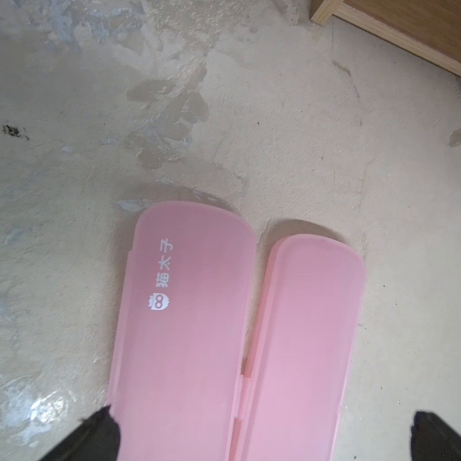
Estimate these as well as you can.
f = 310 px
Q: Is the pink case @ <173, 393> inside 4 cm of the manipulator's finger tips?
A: no
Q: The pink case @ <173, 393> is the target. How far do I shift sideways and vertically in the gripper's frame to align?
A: 5.6 cm to the left, 6.1 cm down
